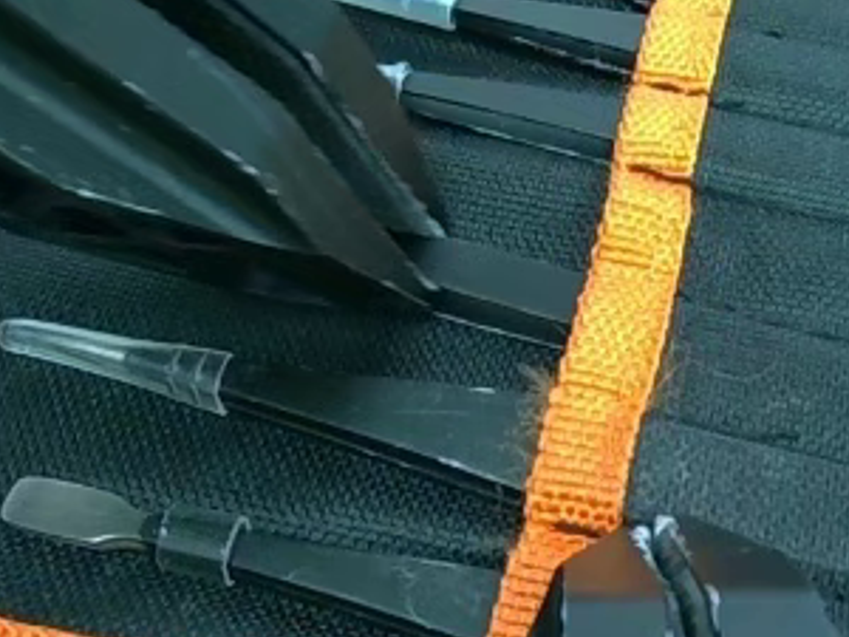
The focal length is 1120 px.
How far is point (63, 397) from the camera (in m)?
0.117
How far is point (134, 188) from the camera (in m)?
0.099
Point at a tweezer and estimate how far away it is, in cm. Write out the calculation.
Pixel: (440, 601)
Edge pixels: (3, 501), (489, 611)
Apparent span = √((489 − 3)² + (611 − 501)²) = 498 px
True span ≈ 5.0 cm
Distance = focal length × true span / apparent span = 1120 × 5.0 / 498 = 11.2 cm
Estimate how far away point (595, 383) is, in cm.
11.5
